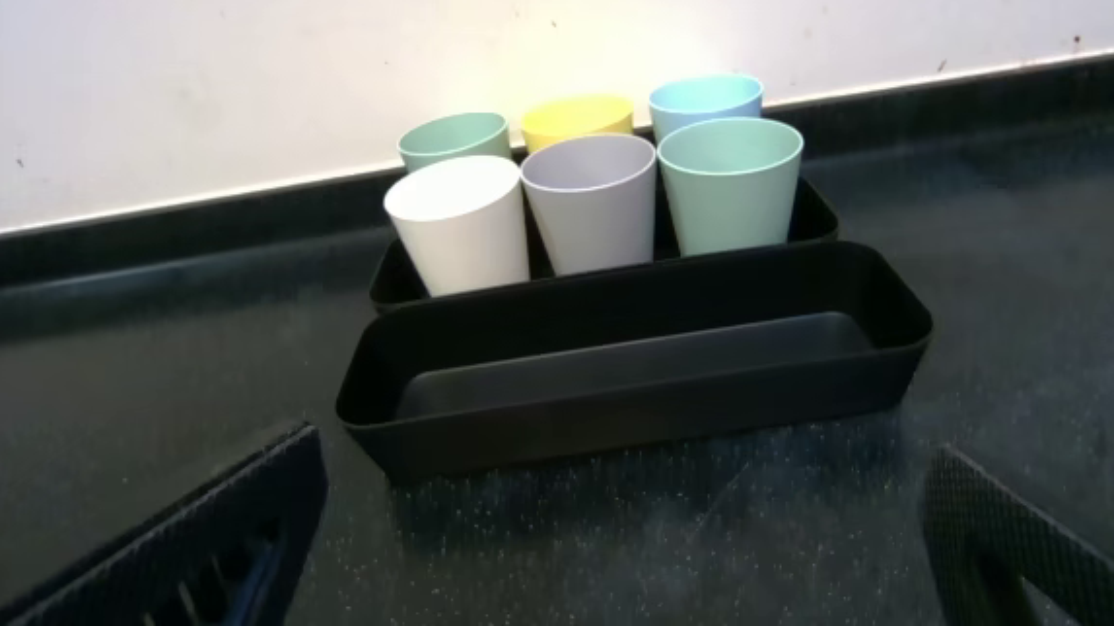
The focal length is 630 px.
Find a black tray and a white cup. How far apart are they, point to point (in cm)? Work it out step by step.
Black tray: at (755, 337), depth ≈ 38.8 cm
White cup: at (461, 187), depth ≈ 43.4 cm
Gap across the image ≈ 21.5 cm
Depth gap = 43.4 − 38.8 = 4.6 cm
Distance = √(gap across the image² + depth gap²) = √(21.5² + 4.6²) = 22.0 cm
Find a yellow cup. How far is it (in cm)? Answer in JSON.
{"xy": [574, 117], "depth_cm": 51.9}
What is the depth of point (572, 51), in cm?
57.7
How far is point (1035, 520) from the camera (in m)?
0.07
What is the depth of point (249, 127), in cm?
59.2
